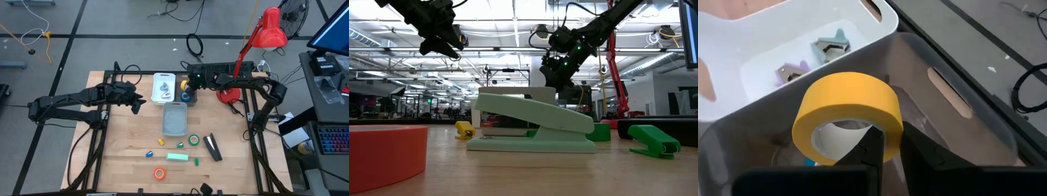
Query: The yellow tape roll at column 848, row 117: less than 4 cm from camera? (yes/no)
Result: no
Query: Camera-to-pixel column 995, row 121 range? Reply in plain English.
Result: Close to 15.1 cm.
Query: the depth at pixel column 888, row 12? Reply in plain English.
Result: Its depth is about 18.0 cm.
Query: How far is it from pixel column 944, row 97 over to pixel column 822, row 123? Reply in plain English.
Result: About 13.8 cm.
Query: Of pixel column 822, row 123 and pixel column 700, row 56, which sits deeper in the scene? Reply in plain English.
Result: Looks like pixel column 700, row 56.
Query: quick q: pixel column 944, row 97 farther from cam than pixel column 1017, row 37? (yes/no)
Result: no
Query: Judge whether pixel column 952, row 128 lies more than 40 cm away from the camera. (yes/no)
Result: no
